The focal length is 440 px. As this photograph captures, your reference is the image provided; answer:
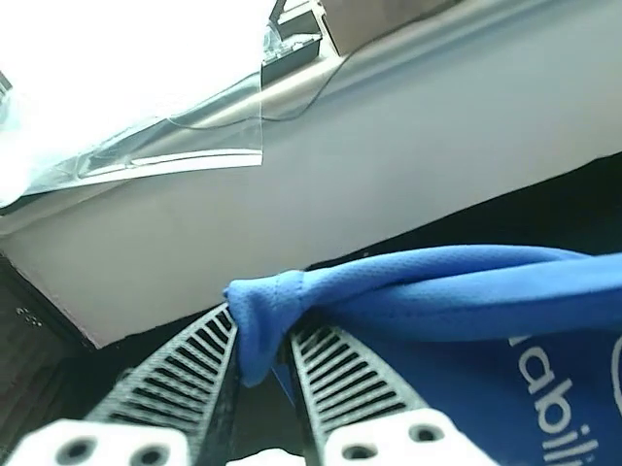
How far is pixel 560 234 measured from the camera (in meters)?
0.63

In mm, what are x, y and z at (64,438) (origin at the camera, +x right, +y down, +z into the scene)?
(-38, 34, 72)

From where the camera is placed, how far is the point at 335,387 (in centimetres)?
9.3

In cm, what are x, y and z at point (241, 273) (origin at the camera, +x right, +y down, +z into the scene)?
(-10.5, 8.3, 78.9)

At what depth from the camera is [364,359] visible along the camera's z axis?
10.0cm

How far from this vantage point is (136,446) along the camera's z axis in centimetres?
7.1

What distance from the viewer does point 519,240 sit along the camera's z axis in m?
0.66

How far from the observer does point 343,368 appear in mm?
98

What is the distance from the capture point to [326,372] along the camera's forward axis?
9.8 centimetres

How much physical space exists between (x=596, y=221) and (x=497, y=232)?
0.428ft

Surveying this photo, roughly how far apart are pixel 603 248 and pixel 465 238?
191mm

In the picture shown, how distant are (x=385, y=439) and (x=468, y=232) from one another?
2.308 ft

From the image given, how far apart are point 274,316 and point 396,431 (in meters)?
0.05

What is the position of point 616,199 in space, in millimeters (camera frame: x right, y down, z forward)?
(461, -40, 645)

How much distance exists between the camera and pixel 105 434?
0.240 feet

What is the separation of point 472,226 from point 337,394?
70.3 cm

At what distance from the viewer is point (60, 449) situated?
0.230 feet
